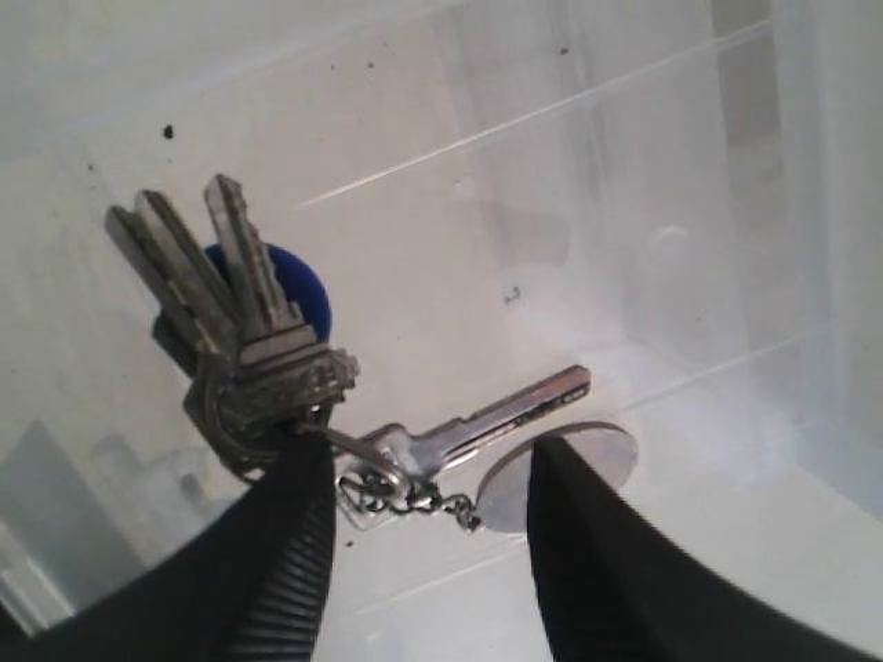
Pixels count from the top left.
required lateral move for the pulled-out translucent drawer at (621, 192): Right
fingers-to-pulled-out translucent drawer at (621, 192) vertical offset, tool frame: 1 centimetre up
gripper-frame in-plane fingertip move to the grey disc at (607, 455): 9 centimetres to the right / 12 centimetres down
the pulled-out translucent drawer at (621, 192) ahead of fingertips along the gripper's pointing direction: 20 centimetres
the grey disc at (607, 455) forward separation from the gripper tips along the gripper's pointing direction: 20 centimetres
